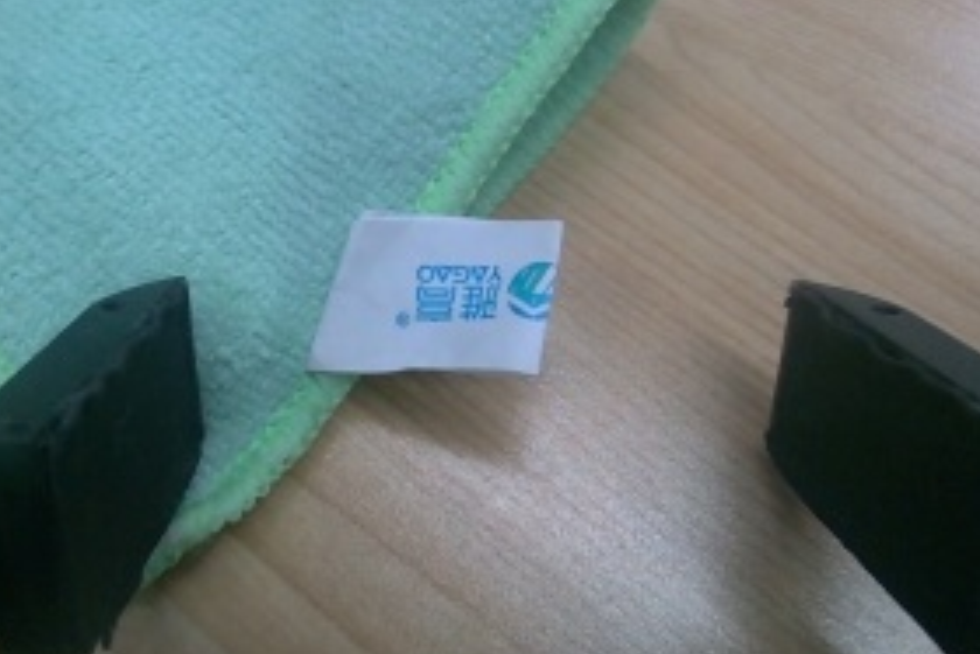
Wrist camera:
the white tag at [442, 288] real width: 1.8 cm
the white tag at [442, 288] end-to-end length: 2.6 cm
the white tag at [442, 288] range from camera: 8.9 cm
